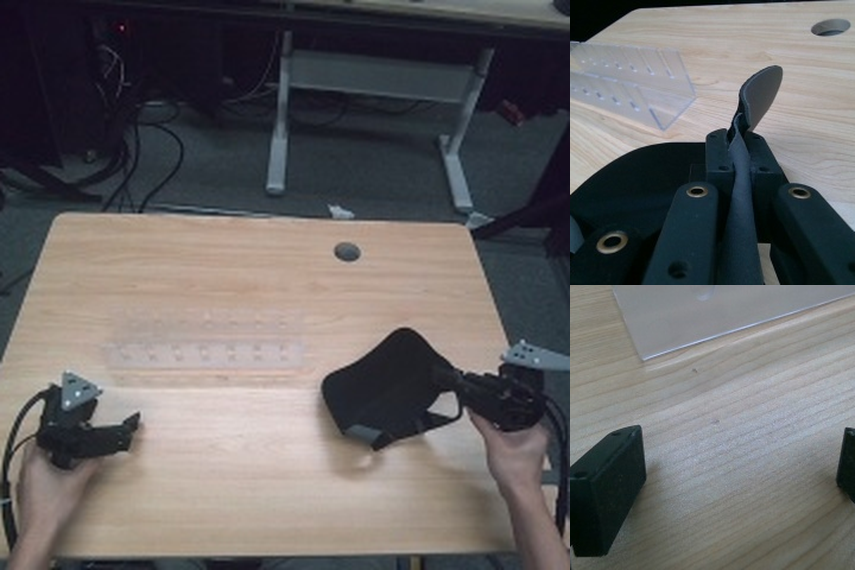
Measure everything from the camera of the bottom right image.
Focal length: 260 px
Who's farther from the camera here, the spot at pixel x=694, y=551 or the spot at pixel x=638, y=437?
spot at pixel x=694, y=551
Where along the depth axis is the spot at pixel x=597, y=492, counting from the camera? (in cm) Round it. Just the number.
7
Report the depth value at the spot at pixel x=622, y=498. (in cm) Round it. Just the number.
8
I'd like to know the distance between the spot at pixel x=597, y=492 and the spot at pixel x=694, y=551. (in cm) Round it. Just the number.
7
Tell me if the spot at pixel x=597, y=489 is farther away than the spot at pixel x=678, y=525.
no
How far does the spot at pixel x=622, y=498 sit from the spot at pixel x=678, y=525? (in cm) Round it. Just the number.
5
